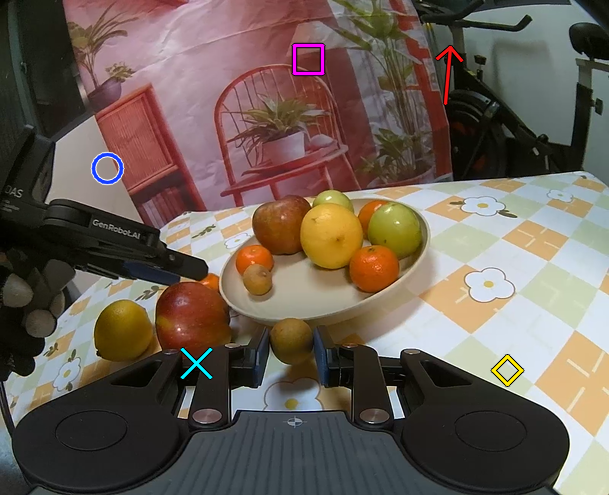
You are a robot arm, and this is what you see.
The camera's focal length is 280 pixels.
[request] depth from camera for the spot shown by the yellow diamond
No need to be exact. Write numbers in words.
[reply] twelve centimetres
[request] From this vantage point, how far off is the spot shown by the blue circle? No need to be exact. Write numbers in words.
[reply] ninety-eight centimetres
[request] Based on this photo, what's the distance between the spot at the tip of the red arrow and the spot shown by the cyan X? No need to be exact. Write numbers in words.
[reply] one hundred forty-one centimetres
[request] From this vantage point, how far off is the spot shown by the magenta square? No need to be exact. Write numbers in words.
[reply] seventy-five centimetres
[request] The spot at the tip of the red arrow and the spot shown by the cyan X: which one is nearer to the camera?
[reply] the spot shown by the cyan X
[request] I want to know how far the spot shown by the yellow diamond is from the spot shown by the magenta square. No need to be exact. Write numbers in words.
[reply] ninety-seven centimetres
